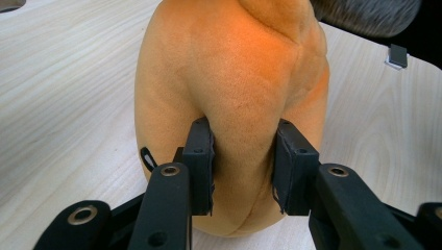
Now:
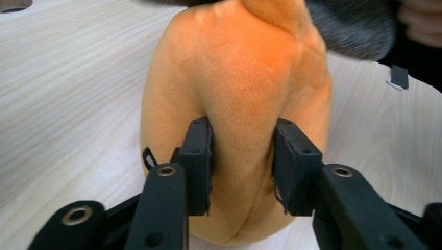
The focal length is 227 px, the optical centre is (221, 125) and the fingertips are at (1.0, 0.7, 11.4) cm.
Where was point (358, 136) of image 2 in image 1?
[355, 118]
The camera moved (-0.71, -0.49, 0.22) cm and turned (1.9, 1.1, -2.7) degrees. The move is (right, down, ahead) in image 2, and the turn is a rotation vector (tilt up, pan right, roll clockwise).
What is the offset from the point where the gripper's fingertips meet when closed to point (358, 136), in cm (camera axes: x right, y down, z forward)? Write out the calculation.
In image 1: (355, 118)
Lens distortion: small
Without the rotation = (355, 118) rotated by (-1.9, -1.1, 2.7) degrees = (349, 132)
Disparity in x = 349 - 358 = -9 px, too small to triangulate
Depth ~ 22.5 cm
Right of the camera ~ 13.7 cm
Down from the camera ~ 1.2 cm
Offset = (right, down, depth) - fingertips = (13.7, 1.2, 22.5) - (1.0, 0.7, 11.4) = (12.7, 0.5, 11.1) cm
Is that point where the fingertips would close? no
